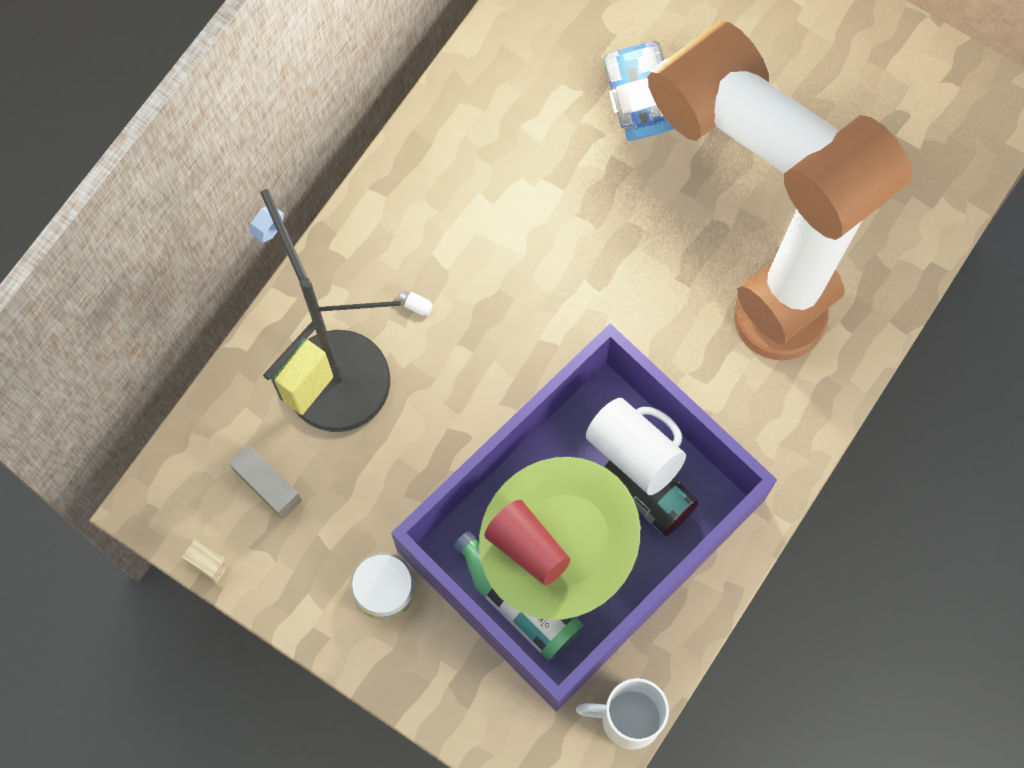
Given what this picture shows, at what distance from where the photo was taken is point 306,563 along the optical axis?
2.353 m

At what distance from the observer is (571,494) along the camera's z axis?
90.39 inches

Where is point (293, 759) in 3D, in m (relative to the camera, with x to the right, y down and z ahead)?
(-0.358, 0.615, 2.885)

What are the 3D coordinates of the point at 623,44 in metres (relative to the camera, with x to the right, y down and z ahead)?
(0.163, -0.496, 2.574)

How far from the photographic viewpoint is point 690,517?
2.367 m

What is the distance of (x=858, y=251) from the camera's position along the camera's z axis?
8.137 feet

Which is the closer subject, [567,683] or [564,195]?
[567,683]

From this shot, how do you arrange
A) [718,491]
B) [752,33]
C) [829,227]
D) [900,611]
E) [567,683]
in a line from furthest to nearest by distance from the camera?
[900,611], [752,33], [718,491], [567,683], [829,227]

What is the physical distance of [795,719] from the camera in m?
2.903

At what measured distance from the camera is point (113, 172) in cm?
200.0

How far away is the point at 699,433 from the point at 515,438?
9.59 inches

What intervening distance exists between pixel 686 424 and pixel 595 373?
0.517 feet

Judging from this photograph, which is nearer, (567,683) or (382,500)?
(567,683)

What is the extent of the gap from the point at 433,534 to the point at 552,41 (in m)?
0.753

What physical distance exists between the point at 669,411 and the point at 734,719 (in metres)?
0.763

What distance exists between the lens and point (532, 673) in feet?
7.188

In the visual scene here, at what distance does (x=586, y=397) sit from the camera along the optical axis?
2416 millimetres
